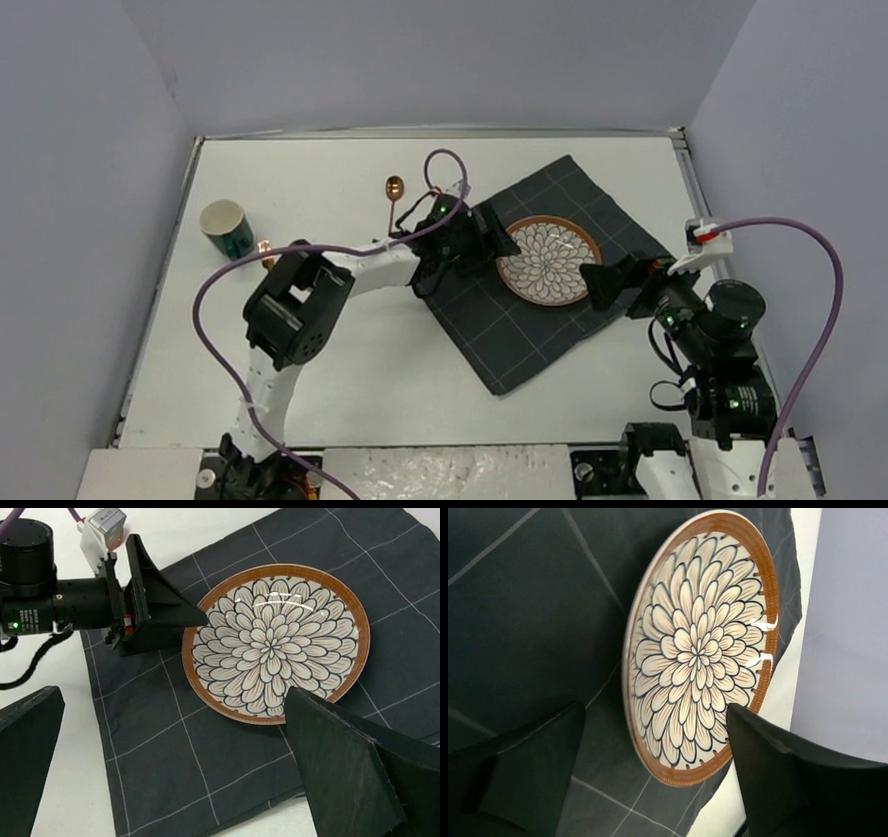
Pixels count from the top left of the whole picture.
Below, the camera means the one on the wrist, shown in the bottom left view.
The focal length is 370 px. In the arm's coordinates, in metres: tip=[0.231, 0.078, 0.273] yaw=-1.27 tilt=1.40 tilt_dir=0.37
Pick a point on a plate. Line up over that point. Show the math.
Plate: at (274, 641)
Going straight down, the gripper lands at: (272, 790)
Gap right in the image: about 0.023 m
Gap up in the image: about 0.166 m
Image right, in the arm's axes = (cos(yaw), sin(yaw)) = (cos(-1.27), sin(-1.27)) = (0.296, -0.955)
Image up, in the arm's axes = (-sin(yaw), cos(yaw)) = (0.955, 0.296)
Move = gap right * image right + gap up * image up = 0.023 * (0.296, -0.955) + 0.166 * (0.955, 0.296) = (0.165, 0.027) m
Target = tip + move = (0.231, 0.078) + (0.165, 0.027) = (0.396, 0.105) m
Distance to move = sqrt(0.165^2 + 0.027^2) = 0.167 m
Lined up before moving (within 0.02 m)? 0.167 >= 0.02, so no
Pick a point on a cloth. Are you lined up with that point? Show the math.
Cloth: at (184, 763)
Going straight down, the gripper lands at: (272, 790)
Gap right in the image: about -0.091 m
Gap up in the image: about 0.033 m
Image right, in the arm's axes = (cos(yaw), sin(yaw)) = (cos(-1.27), sin(-1.27)) = (0.296, -0.955)
Image up, in the arm's axes = (-sin(yaw), cos(yaw)) = (0.955, 0.296)
Move = gap right * image right + gap up * image up = -0.091 * (0.296, -0.955) + 0.033 * (0.955, 0.296) = (0.005, 0.097) m
Target = tip + move = (0.231, 0.078) + (0.005, 0.097) = (0.236, 0.175) m
Distance to move = sqrt(0.005^2 + 0.097^2) = 0.097 m
Lined up (within 0.02 m)? 0.097 >= 0.02, so no
